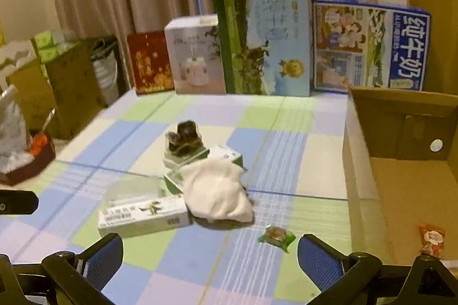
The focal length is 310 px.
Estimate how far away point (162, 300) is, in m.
0.319
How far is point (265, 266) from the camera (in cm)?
34.1
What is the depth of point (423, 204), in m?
0.368
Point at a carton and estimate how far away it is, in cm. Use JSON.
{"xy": [364, 44], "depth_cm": 57.9}
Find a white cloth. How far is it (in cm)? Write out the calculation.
Location: (214, 192)
Edge pixels: (208, 158), (221, 219)
Span in the image = sqrt((221 - 208)^2 + (219 - 158)^2) = 62 px
Real span ≈ 8.1 cm
Distance = focal length * real span / span in the image = 310 * 8.1 / 62 = 40.5 cm
